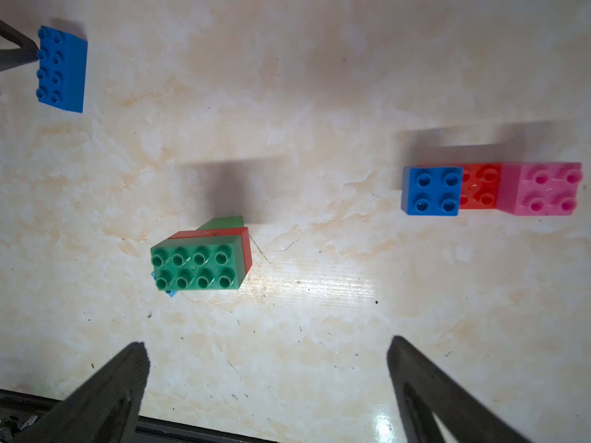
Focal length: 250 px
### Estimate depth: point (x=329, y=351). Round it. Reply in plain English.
From where the picture was taken, point (x=329, y=351) is about 27 cm away.

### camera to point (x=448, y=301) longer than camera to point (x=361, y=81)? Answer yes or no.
yes

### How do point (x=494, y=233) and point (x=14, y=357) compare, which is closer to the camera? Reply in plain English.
Looking at point (x=494, y=233) and point (x=14, y=357), what sits nearer the lens is point (x=494, y=233).

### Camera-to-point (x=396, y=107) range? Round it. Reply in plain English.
From the lens, point (x=396, y=107) is about 21 cm away.

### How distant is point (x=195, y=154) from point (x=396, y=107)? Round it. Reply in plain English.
The actual distance between point (x=396, y=107) and point (x=195, y=154) is close to 18 cm.

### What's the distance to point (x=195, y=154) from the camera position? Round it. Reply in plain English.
Measured from the camera, point (x=195, y=154) is 23 cm away.

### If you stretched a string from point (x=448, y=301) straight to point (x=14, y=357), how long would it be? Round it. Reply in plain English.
Point (x=448, y=301) and point (x=14, y=357) sit about 55 cm from each other.

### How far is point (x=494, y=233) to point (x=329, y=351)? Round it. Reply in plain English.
distance from point (x=494, y=233) to point (x=329, y=351) is roughly 18 cm

